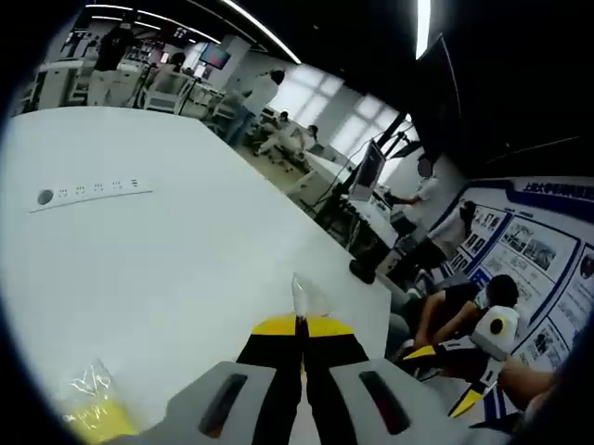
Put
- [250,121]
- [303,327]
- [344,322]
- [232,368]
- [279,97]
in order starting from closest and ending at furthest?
[232,368] → [303,327] → [344,322] → [250,121] → [279,97]

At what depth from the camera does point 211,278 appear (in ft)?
0.864

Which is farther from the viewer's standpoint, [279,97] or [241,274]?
[279,97]

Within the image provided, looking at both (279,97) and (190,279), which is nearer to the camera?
(190,279)

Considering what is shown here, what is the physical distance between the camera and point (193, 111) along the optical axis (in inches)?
130.65

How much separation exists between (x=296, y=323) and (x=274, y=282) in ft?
0.833

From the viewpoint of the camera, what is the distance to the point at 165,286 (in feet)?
0.671

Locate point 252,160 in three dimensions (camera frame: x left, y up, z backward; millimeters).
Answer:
(846, 1094, -3289)

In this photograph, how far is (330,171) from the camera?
6.327 feet

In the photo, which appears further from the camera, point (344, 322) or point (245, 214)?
point (245, 214)

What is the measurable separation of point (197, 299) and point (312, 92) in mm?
5377

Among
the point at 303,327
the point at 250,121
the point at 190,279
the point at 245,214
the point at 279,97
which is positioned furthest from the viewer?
the point at 279,97

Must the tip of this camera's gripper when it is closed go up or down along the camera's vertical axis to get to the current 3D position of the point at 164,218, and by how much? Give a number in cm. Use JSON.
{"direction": "up", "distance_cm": 5.8}

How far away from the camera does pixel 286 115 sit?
3939mm

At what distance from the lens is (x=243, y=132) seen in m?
3.253

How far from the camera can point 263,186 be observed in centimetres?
63.4

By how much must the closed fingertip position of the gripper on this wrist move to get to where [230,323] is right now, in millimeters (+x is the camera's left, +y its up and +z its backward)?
(91, -84, -103)

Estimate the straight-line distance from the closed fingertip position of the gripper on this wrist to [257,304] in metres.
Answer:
0.185

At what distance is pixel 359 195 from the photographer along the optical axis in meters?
0.788

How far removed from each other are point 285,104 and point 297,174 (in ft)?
7.150

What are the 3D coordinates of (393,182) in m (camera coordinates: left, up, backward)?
(-2.084, 0.918, -4.044)

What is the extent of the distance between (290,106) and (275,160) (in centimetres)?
190.7

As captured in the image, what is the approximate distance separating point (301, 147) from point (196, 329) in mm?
3834

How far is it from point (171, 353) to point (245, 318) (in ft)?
0.399

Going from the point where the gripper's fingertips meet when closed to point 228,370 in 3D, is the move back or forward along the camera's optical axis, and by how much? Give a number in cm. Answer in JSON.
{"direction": "back", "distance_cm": 7.4}

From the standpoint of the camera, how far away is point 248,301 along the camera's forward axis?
273mm

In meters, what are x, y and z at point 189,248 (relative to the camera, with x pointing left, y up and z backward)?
(0.178, -0.042, -0.278)
